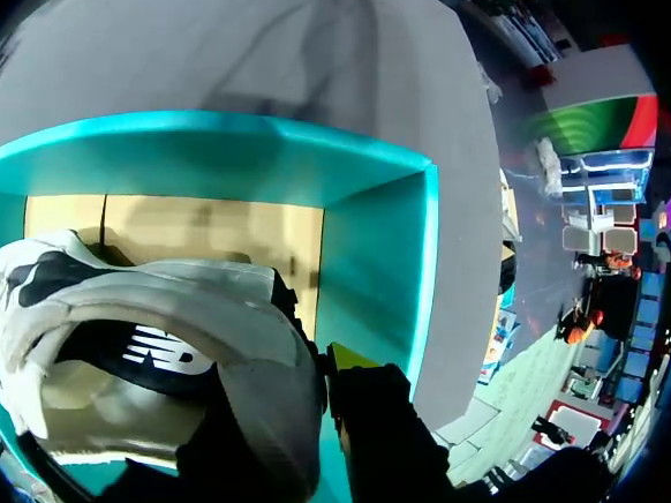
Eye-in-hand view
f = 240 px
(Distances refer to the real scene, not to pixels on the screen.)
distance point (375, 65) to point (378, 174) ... 24.7 cm
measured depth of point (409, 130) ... 27.0 cm
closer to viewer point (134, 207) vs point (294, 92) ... point (134, 207)
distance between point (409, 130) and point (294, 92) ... 14.7 cm
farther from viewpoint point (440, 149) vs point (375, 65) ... point (440, 149)
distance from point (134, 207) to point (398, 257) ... 21.8 cm
